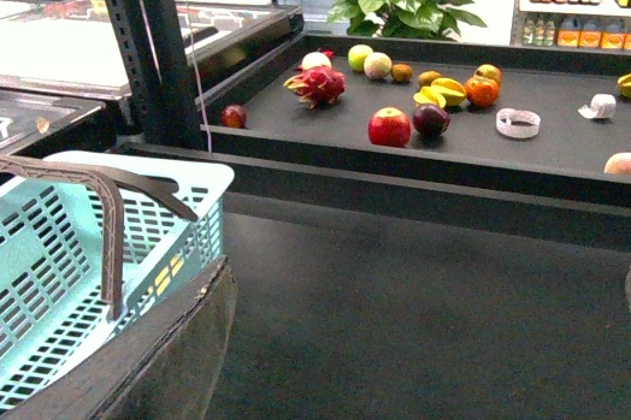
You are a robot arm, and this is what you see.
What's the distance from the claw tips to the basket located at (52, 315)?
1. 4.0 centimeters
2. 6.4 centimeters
2

